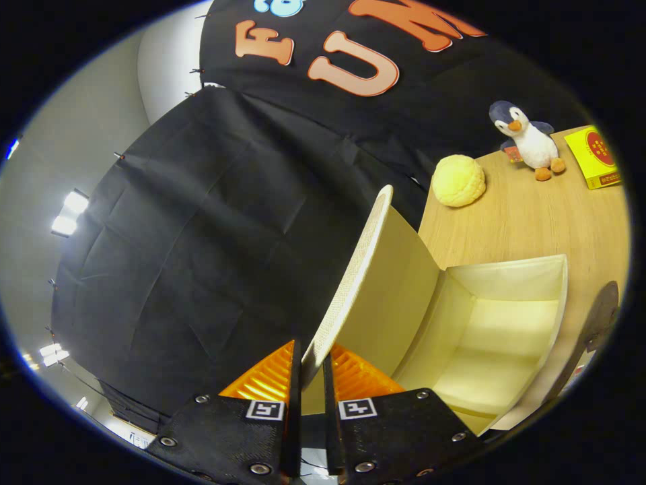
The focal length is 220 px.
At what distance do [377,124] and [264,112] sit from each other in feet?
1.866

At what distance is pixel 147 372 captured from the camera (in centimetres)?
63.6

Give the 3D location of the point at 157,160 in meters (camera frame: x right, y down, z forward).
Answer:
(-0.806, -0.480, 0.790)

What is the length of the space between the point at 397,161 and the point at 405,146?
0.097 metres

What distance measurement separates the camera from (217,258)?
85.9cm

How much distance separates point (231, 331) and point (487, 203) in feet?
3.549

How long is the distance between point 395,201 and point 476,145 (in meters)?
0.512

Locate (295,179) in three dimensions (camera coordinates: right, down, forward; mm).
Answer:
(-122, -333, 972)

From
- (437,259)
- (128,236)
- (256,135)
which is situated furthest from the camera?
(256,135)

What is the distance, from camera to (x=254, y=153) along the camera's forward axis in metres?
0.940

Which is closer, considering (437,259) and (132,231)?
(437,259)

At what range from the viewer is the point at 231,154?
91.0 cm

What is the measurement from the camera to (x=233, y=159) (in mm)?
913

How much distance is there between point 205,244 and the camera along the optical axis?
0.848 metres

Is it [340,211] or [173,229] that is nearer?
[173,229]

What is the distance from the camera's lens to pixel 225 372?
2.583ft

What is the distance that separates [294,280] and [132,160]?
1.113 metres

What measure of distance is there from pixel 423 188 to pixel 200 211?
3.579 feet

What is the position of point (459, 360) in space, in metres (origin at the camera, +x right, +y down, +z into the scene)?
(0.260, 0.244, 0.292)

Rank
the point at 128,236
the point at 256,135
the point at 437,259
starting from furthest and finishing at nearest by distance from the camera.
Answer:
the point at 256,135, the point at 128,236, the point at 437,259

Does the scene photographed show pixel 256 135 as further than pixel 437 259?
Yes

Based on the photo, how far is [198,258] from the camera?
83.2 centimetres

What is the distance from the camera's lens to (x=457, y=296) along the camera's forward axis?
12.46 inches
